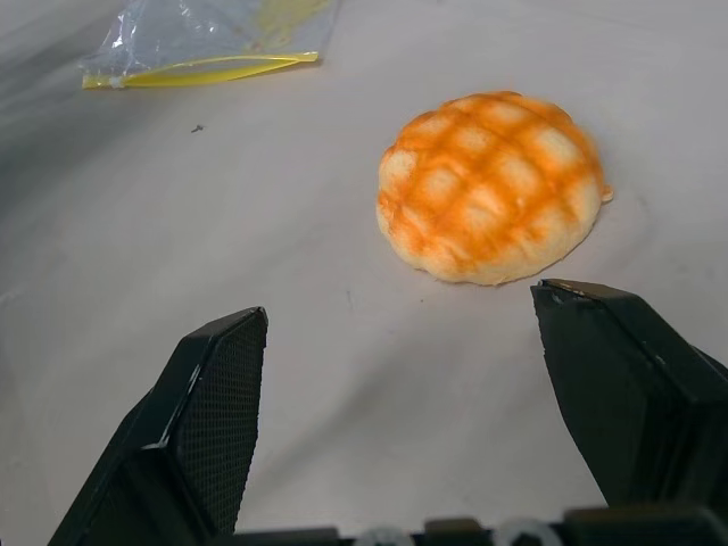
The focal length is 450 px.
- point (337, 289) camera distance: 0.182 meters
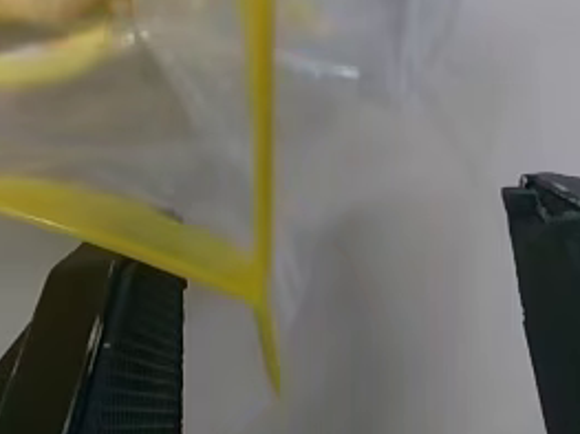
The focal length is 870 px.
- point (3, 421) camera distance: 0.066 meters
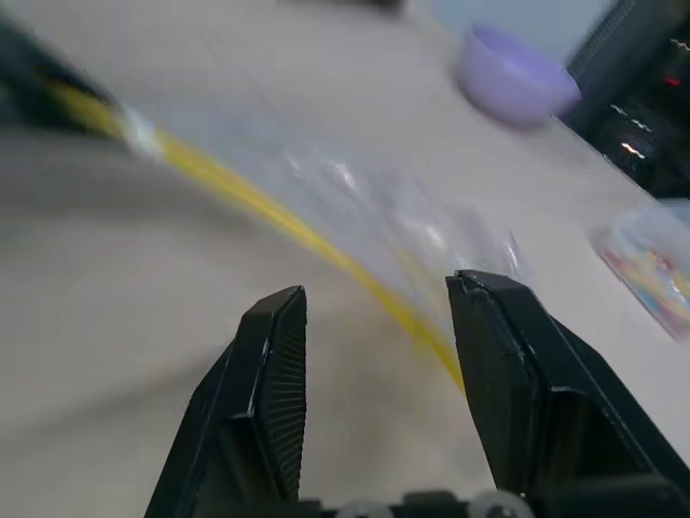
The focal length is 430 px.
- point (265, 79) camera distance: 0.287 meters
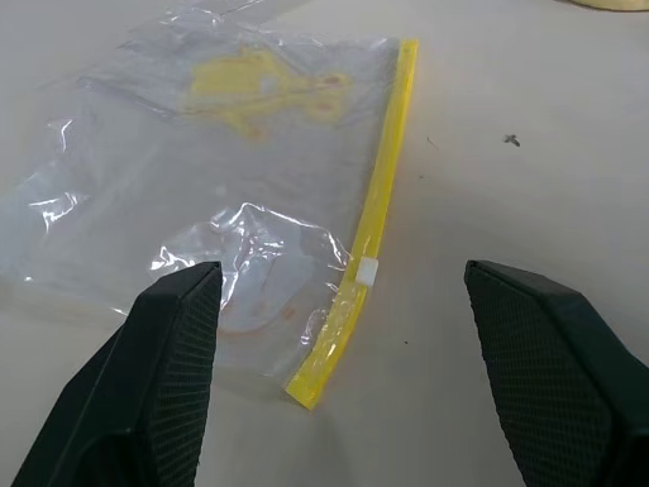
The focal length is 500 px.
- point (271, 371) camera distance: 0.145 meters
